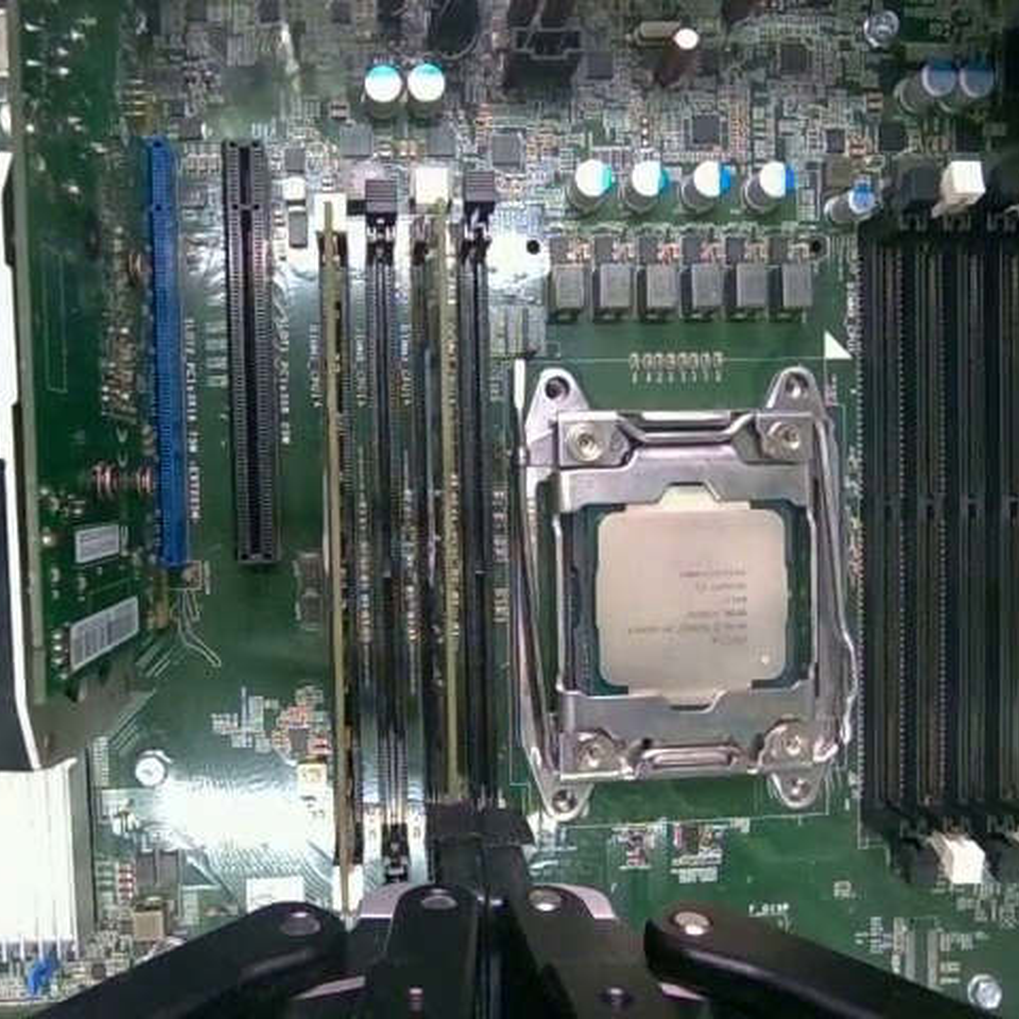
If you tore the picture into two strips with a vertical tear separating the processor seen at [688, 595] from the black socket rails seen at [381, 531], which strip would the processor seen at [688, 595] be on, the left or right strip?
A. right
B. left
A
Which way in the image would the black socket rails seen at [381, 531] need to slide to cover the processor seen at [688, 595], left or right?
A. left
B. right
B
